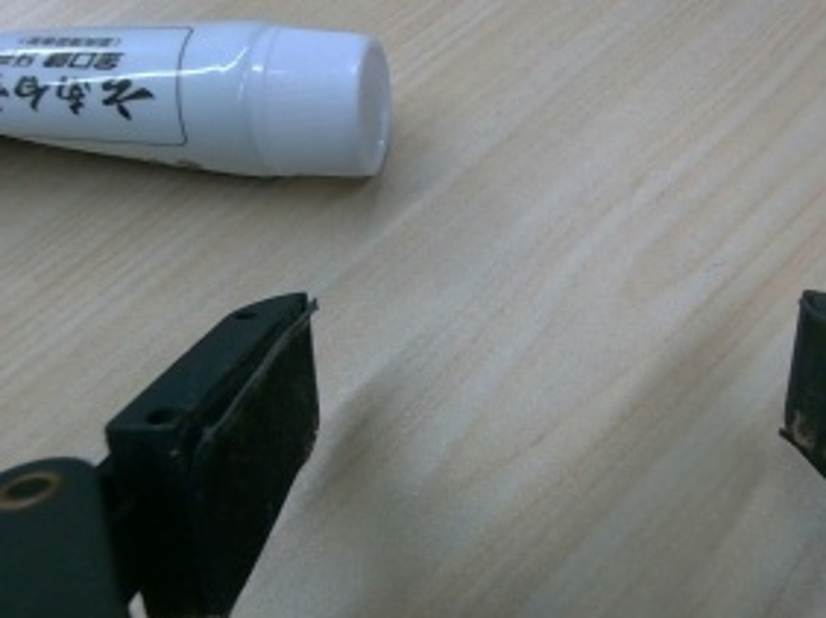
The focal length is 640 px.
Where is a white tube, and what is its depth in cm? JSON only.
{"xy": [256, 98], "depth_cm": 11.2}
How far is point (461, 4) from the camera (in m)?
0.154
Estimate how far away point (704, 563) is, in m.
0.101
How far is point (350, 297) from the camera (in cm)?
12.2
